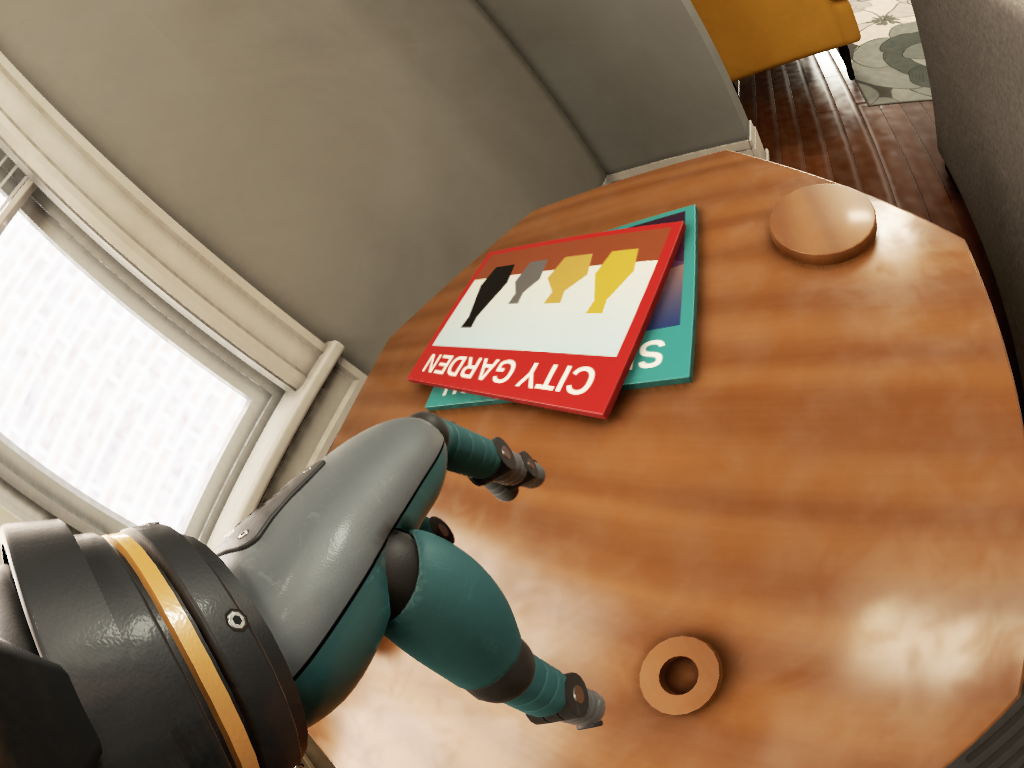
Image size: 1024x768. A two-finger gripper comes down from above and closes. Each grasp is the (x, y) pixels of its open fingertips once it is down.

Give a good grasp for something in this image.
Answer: [[680, 731], [684, 617]]

